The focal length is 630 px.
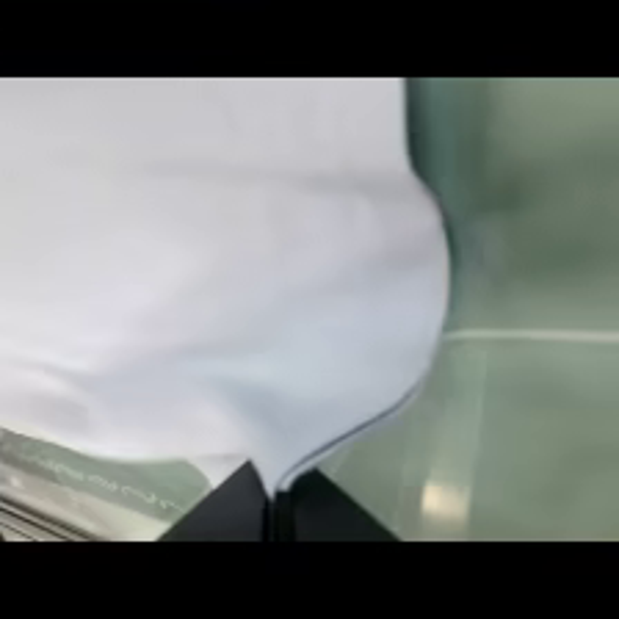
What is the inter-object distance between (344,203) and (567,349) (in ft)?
0.231

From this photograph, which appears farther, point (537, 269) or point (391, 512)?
point (391, 512)

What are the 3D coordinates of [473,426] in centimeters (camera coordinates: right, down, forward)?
(6.5, 2.6, 19.9)

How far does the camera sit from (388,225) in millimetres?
171

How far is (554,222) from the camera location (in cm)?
14.6

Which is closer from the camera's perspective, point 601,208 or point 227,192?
point 601,208

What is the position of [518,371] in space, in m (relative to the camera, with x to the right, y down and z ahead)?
(0.070, 0.008, 0.177)

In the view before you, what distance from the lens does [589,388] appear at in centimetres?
16.7

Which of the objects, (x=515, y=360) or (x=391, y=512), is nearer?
(x=515, y=360)

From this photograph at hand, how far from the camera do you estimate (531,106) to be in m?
0.133

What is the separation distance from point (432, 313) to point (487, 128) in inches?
2.20

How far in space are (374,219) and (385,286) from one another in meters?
0.021

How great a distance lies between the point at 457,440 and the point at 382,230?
0.078 metres

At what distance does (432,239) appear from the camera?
16.7 centimetres

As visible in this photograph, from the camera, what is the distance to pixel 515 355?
175 millimetres

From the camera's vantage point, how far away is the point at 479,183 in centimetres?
15.0

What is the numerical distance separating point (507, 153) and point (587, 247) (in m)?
0.028

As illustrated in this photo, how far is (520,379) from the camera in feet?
0.586

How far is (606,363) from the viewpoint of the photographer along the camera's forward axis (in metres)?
0.160

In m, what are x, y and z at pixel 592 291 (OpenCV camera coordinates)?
(0.077, -0.012, 0.151)
